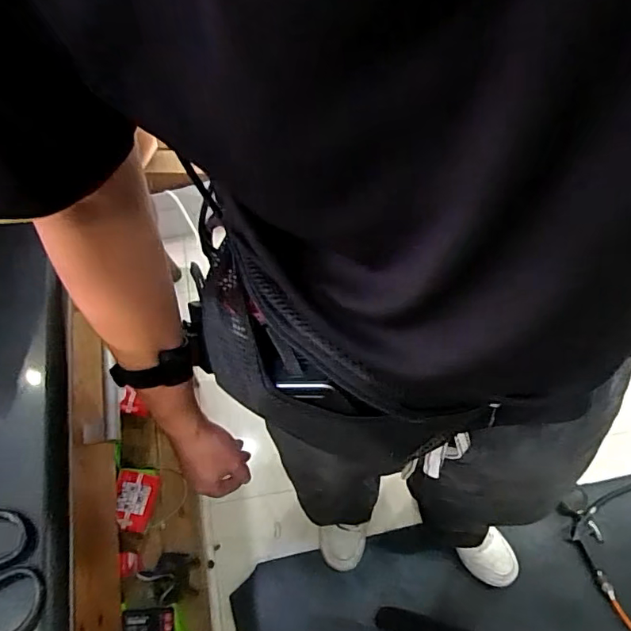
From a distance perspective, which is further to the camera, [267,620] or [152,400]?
[267,620]

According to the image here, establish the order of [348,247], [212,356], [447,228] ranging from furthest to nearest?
1. [212,356]
2. [348,247]
3. [447,228]

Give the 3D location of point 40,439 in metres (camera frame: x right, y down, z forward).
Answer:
(-0.211, 0.096, 0.392)

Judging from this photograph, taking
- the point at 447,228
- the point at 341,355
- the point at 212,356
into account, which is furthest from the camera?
the point at 212,356

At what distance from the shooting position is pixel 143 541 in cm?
99.5

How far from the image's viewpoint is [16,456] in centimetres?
38.6

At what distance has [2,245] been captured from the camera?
0.476 meters

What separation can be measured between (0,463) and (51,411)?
5.1 centimetres

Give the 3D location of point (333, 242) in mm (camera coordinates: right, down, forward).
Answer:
(9, -34, 259)

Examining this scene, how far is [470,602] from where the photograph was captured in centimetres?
111.6

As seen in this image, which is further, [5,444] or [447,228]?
[5,444]

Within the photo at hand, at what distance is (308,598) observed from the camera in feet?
3.529

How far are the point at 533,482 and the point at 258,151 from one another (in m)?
0.501

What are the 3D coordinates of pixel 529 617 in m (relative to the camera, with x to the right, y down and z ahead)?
(0.486, 0.683, 1.090)

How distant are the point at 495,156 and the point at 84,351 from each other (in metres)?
0.470

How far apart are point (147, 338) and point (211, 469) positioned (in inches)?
6.94

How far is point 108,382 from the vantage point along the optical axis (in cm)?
55.5

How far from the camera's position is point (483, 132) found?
19.0 cm

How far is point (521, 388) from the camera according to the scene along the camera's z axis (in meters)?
0.309

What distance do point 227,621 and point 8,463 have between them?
87.2 centimetres

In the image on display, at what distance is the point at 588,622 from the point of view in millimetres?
1048

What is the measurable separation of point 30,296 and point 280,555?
900 millimetres

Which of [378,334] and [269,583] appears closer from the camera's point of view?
[378,334]
